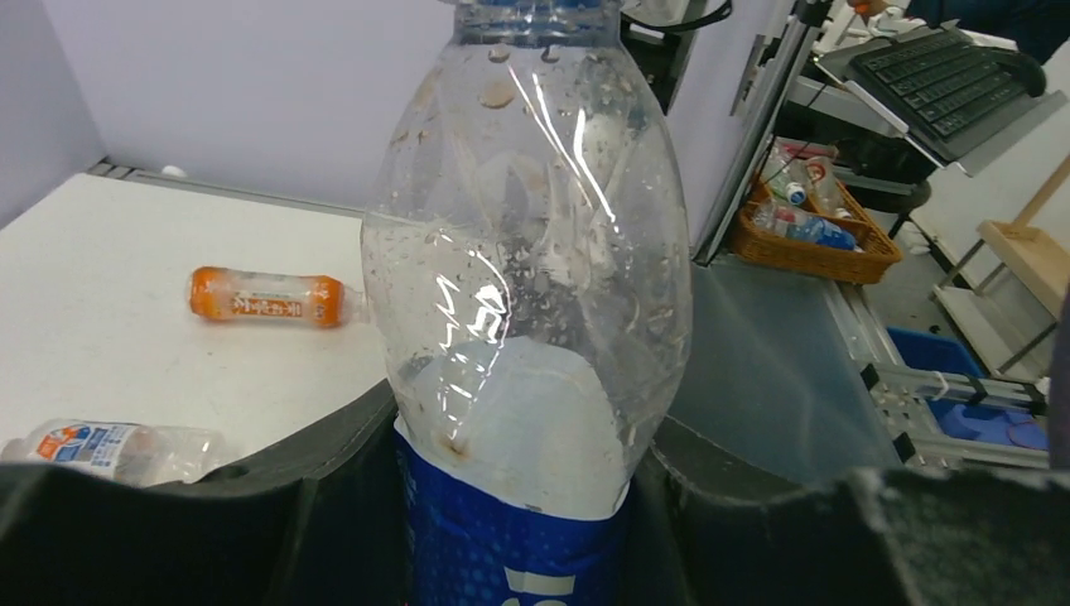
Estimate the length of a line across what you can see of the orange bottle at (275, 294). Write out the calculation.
Real size ≈ 5.5 cm
Endpoints: (273, 318), (277, 274)
Apparent size = sqrt((277 - 273)^2 + (318 - 274)^2) = 44 px
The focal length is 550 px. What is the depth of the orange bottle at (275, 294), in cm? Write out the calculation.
Depth = focal length * real size / apparent size = 550 * 5.5 / 44 = 68.8 cm
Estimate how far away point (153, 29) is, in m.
0.78
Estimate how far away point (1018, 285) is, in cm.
205.5
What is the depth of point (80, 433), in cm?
49.4
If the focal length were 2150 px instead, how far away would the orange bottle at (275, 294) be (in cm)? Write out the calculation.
Depth = focal length * real size / apparent size = 2150 * 5.5 / 44 = 268.8 cm
